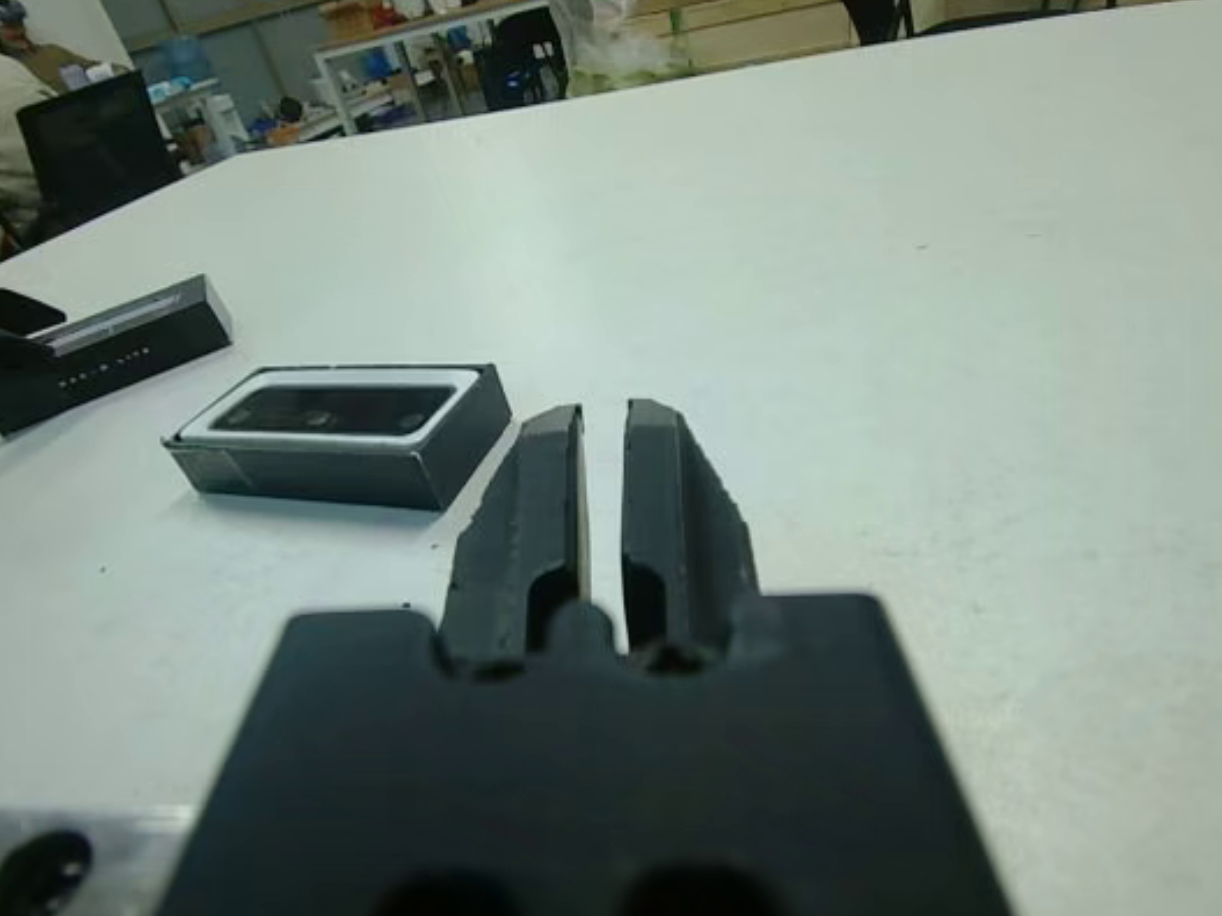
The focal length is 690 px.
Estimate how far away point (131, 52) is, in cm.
355.9
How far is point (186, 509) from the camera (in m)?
0.235
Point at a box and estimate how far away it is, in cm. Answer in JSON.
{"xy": [395, 434], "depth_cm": 20.1}
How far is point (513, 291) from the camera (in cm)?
32.7
